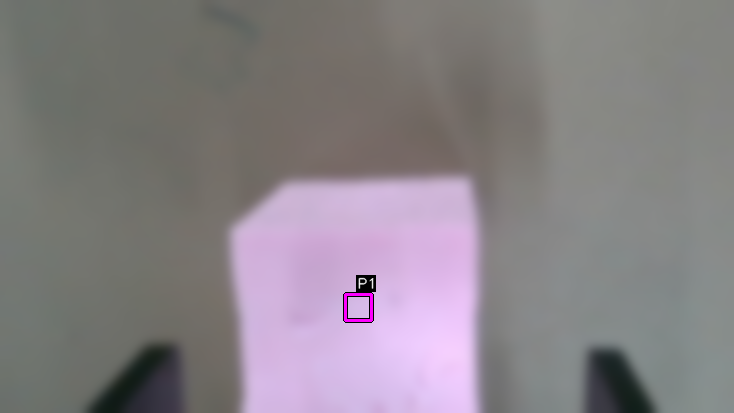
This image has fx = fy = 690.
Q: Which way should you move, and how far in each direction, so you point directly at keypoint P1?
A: left: 0.5 centimetres; up: 2.2 centimetres
